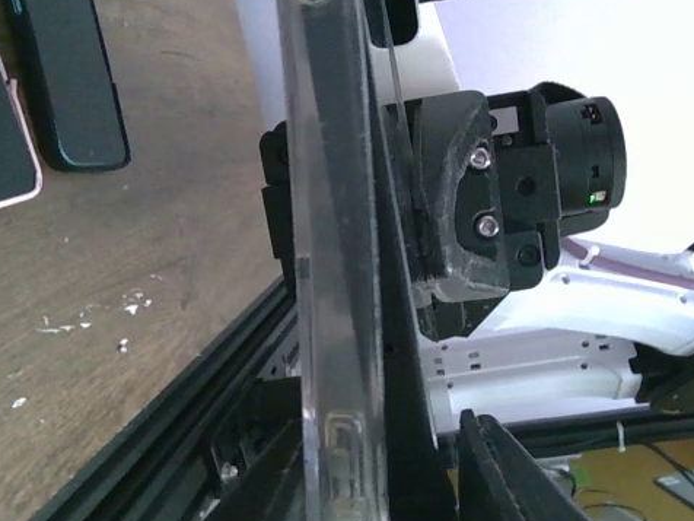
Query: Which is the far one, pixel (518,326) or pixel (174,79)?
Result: Pixel (174,79).
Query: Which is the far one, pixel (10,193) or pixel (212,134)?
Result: Pixel (212,134).
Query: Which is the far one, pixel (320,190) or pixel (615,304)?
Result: Pixel (615,304).
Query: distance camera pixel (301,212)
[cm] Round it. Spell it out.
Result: Seven centimetres.
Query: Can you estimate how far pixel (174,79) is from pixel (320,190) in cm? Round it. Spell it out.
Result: Fifty centimetres.
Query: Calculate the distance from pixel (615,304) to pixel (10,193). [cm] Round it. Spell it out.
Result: Thirty-five centimetres.
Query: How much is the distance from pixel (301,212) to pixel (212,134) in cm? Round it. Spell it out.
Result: Fifty-three centimetres.
